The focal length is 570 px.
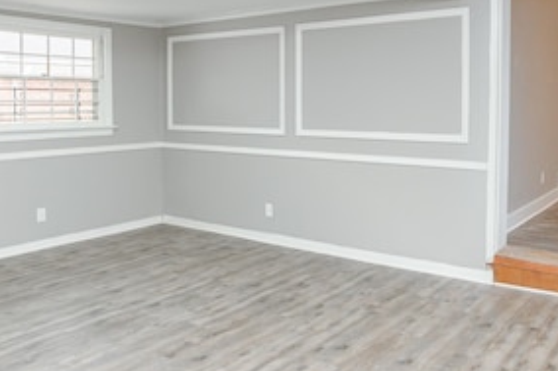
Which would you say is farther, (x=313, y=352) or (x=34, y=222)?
(x=34, y=222)

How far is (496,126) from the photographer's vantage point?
13.9ft

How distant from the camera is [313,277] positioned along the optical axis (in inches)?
183

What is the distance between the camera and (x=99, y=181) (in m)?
5.99

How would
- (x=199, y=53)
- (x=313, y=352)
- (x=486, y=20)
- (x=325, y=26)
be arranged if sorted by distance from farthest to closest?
(x=199, y=53) → (x=325, y=26) → (x=486, y=20) → (x=313, y=352)

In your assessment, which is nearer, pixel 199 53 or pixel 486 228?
pixel 486 228

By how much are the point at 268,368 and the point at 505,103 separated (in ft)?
8.72

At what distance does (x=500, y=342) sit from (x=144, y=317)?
2200 mm

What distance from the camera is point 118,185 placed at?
618cm

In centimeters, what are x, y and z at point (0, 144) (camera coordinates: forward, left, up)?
(520, 246, 40)

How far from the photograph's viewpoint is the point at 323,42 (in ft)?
16.5

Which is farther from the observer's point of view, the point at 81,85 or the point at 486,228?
the point at 81,85

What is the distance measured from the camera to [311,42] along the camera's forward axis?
5.11 m

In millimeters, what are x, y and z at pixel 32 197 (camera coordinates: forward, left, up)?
(5463, 2264, -67)

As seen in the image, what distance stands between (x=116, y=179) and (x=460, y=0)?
3.92 m

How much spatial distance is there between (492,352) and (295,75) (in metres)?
2.98

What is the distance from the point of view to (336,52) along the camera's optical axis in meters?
4.96

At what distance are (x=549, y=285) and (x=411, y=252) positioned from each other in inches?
42.3

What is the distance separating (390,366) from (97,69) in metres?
4.29

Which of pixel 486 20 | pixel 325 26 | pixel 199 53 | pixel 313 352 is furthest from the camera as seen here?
pixel 199 53

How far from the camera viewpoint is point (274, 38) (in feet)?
17.7

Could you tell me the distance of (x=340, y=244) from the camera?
5197 millimetres

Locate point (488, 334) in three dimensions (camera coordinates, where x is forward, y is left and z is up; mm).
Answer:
(3508, -1258, -865)
